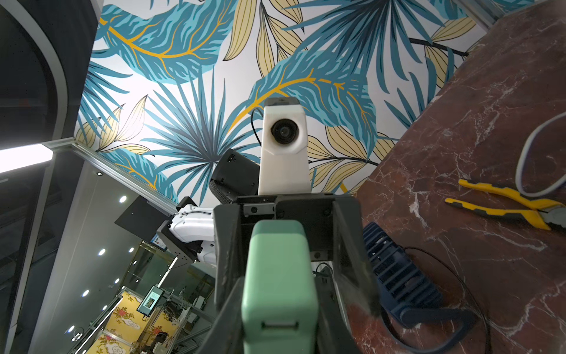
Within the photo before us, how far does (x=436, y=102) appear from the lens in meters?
0.537

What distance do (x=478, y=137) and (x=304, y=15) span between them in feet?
1.657

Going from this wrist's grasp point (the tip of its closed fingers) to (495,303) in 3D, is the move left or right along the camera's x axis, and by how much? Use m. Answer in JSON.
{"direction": "right", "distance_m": 0.267}

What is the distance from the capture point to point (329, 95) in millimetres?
628

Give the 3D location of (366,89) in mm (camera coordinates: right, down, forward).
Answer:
(274, -244, 617)

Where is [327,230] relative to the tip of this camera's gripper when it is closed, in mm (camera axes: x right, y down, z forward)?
(43, -4, 79)

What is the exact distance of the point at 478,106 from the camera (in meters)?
0.413

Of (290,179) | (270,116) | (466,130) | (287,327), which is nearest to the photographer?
(287,327)

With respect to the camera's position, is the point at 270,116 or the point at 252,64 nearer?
the point at 270,116

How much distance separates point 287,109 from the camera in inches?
5.78

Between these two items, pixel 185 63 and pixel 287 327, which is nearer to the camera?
pixel 287 327

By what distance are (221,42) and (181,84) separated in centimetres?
17.9

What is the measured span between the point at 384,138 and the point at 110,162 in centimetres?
99.2

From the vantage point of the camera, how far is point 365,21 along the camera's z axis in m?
0.563

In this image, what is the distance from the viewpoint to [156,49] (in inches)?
24.10

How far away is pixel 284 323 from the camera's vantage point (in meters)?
0.065

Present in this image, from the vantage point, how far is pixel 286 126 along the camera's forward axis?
15.4cm

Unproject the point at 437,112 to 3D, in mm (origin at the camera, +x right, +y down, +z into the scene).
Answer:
(413, -149, 515)

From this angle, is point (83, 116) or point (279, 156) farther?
point (83, 116)

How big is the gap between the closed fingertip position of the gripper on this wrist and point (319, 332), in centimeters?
2.9

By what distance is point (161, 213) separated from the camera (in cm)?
90.7

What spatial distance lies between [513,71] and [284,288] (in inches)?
23.51

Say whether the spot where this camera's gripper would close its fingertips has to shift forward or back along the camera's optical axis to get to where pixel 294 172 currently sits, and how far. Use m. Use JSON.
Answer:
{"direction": "forward", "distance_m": 0.078}

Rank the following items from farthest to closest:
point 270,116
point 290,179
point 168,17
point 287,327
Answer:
1. point 168,17
2. point 290,179
3. point 270,116
4. point 287,327

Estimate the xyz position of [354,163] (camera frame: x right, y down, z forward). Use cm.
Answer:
(26.7, -3.5, 69.2)

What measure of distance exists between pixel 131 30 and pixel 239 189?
675mm

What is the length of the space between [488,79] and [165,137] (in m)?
0.897
